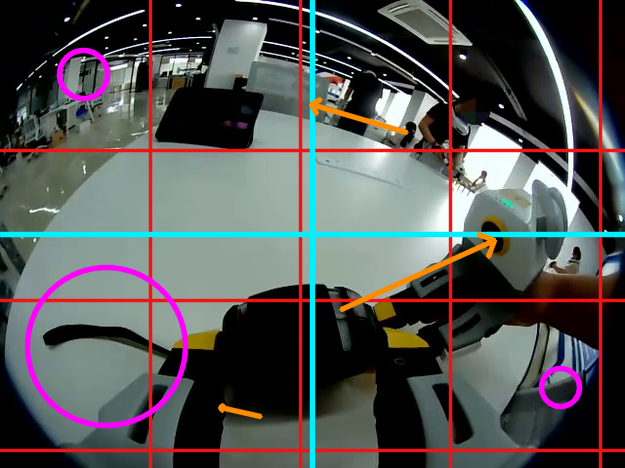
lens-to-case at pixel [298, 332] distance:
0.074 m
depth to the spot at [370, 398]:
0.129 m
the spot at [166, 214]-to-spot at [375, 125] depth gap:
2.998 m
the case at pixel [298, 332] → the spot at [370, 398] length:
0.127 m
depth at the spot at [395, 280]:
0.247 m
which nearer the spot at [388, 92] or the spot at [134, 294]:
the spot at [134, 294]
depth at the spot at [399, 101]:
4.776 m
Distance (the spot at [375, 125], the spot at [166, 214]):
3.868 m
